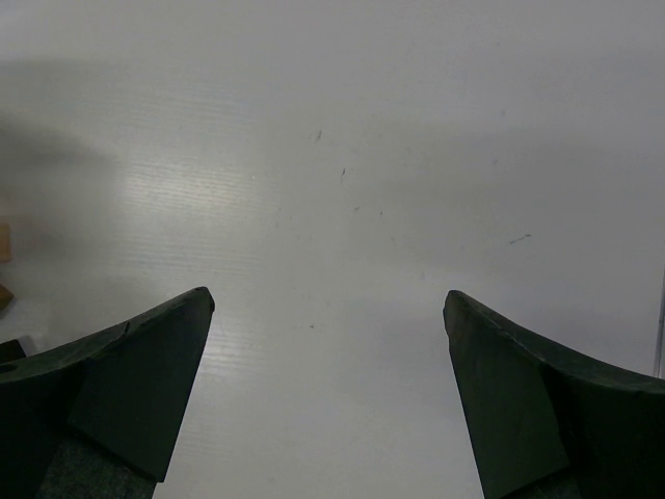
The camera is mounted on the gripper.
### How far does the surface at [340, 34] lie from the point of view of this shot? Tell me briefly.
325 millimeters.

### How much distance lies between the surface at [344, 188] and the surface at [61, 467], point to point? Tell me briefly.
Estimated: 273 millimeters.

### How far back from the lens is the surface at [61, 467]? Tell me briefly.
About 74 millimeters.

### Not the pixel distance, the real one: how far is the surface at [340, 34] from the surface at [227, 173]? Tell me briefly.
roughly 143 millimeters

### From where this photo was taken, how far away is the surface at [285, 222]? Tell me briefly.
About 327 millimeters.

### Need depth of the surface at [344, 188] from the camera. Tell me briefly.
Somewhere near 327 millimeters.

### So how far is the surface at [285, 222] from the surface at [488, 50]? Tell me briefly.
About 214 millimeters, straight-line.

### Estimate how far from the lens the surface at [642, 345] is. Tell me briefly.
Roughly 329 millimeters.

